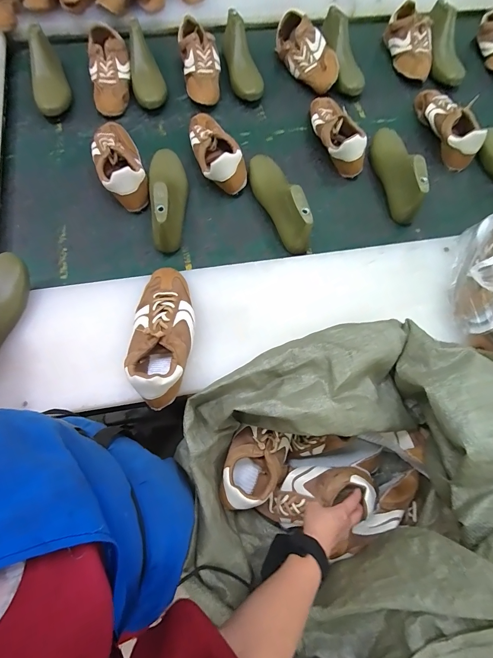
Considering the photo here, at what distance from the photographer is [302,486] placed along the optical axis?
534 mm

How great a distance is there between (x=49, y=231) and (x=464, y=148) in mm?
998

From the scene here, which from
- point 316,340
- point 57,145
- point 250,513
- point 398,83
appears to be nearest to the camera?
point 316,340

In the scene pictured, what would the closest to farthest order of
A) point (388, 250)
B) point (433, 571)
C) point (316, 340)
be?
point (433, 571)
point (316, 340)
point (388, 250)

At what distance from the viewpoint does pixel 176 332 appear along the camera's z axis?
1.620ft

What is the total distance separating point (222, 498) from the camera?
0.516 metres

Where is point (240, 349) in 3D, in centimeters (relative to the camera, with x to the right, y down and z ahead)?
(-1.7, 5.0, 59.1)

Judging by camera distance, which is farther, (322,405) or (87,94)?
(87,94)

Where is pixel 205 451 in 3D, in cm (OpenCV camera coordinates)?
(-7.1, 20.9, 47.5)

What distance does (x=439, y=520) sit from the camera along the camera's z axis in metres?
0.468

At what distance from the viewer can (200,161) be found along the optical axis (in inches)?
29.70

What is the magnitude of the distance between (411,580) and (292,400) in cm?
25.0

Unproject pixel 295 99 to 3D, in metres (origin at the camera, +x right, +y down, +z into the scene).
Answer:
(0.124, -0.625, 0.970)

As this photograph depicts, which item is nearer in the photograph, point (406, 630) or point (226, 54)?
point (406, 630)

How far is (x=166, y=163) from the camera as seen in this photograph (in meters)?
0.716

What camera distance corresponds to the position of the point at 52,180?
731 millimetres

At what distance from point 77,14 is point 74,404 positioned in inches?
42.55

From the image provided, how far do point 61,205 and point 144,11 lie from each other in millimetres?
664

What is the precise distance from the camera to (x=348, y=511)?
470 mm

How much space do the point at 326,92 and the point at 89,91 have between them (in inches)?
24.94

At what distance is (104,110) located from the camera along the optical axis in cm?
83.3

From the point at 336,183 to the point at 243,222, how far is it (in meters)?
0.275

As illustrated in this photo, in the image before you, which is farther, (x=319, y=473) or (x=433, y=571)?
(x=319, y=473)
